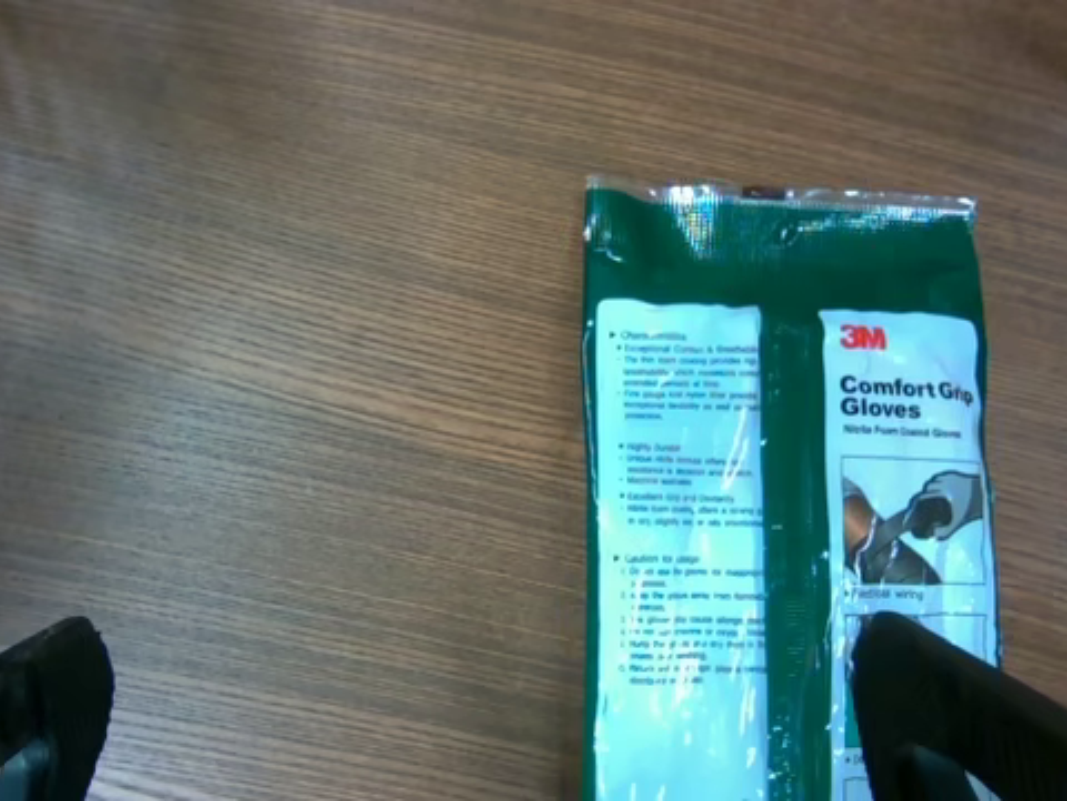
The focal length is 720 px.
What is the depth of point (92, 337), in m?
0.232
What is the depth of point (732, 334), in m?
0.231
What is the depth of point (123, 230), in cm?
23.7
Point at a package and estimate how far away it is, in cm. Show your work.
Pixel: (792, 510)
Edges: (590, 490), (988, 488)
Span in the image = sqrt((988 - 590)**2 + (490 - 488)**2) = 398 px
Real span ~ 12.8 cm
Distance from the camera = focal length * real span / span in the image = 720 * 12.8 / 398 = 23.2 cm
